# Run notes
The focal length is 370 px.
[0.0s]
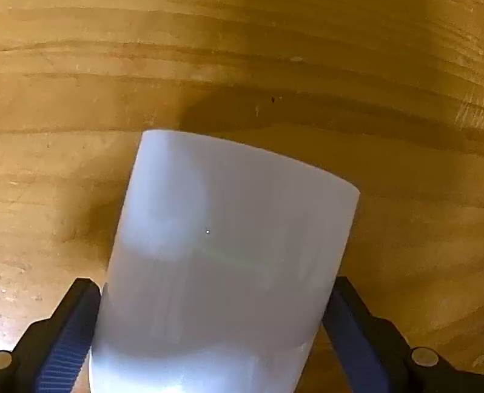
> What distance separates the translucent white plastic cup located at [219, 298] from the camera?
8.1 centimeters
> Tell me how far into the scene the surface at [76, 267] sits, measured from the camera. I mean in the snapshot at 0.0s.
12.3 centimeters
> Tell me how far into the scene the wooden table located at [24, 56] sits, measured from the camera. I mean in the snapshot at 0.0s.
11.6 centimeters
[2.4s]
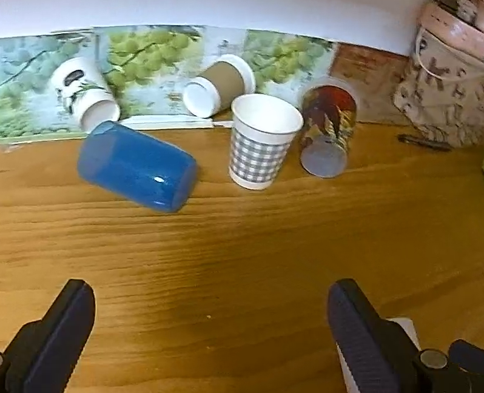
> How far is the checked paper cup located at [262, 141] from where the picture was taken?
34.9 centimeters
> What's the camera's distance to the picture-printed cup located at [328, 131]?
40.7 centimeters
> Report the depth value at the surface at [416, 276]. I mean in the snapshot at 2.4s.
35.4 centimeters
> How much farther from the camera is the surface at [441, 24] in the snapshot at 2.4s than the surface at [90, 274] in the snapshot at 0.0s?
36.0 centimeters
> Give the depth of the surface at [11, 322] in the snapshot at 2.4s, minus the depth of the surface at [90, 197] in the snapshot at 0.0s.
11.0 centimeters
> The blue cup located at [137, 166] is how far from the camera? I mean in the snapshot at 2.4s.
32.1 centimeters
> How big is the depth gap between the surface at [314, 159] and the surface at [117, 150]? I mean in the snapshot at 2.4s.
10.0 centimeters
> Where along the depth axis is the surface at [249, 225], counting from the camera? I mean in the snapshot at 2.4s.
36.1 centimeters
